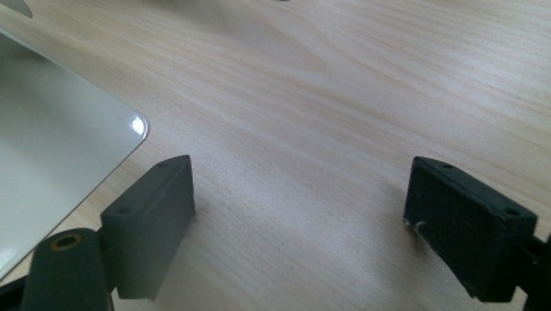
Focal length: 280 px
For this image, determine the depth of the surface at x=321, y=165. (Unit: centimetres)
roughly 11.4 centimetres
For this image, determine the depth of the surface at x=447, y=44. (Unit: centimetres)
roughly 14.8 centimetres
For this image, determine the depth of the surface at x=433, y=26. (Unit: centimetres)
roughly 15.5 centimetres
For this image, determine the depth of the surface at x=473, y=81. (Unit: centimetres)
roughly 13.6 centimetres
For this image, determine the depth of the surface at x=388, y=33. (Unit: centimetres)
roughly 15.3 centimetres
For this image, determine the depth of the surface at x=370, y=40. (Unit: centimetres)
roughly 14.9 centimetres
